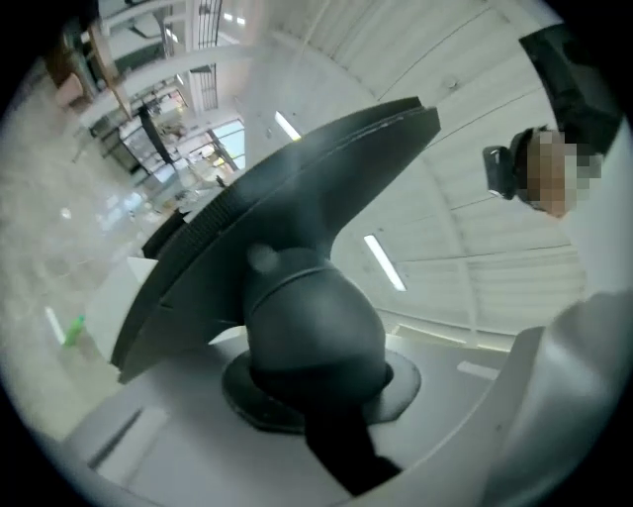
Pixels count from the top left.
- In terms of depth, which comes first from the camera: the surface at (440, 314) or the surface at (423, 184)?
[A] the surface at (440, 314)
[B] the surface at (423, 184)
- [B] the surface at (423, 184)
- Find the depth of the surface at (337, 247).
[A] 3.46 m
[B] 2.44 m
- [A] 3.46 m
- How far away from the viewer does the surface at (433, 329) sit?
[A] 1.01 m
[B] 4.58 m
[C] 2.15 m
- [C] 2.15 m
- Does the gap between the lens and the surface at (423, 260) exceed 1 m?
[A] Yes
[B] No
- [A] Yes
- From where this photo was taken, how far away is the surface at (326, 118)?
[A] 1.08 m
[B] 2.50 m
[C] 1.65 m
- [C] 1.65 m
- How far does the surface at (434, 265) lie from the point of view of this shot?
[A] 1.77 m
[B] 3.62 m
[C] 7.40 m
- [A] 1.77 m
- What distance is there between the surface at (326, 118) and the surface at (423, 184)?
[A] 1.53 m
[B] 0.85 m
- [A] 1.53 m
